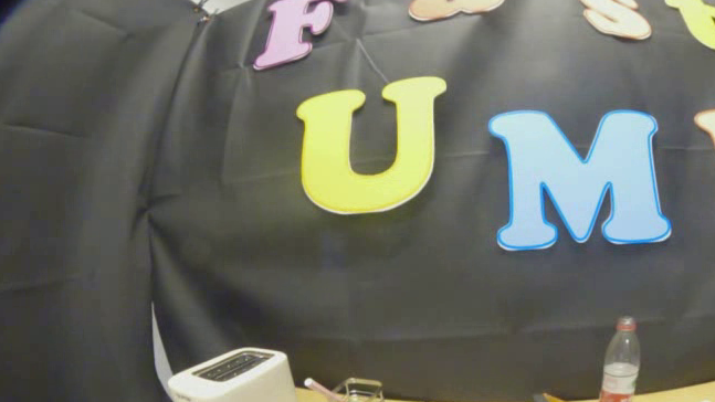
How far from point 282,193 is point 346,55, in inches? about 16.5 inches
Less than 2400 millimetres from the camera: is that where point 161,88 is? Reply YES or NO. YES
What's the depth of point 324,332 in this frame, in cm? about 72.4 centimetres
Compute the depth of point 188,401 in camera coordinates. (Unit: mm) about 419 millimetres
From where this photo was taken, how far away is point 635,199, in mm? about 520 millimetres
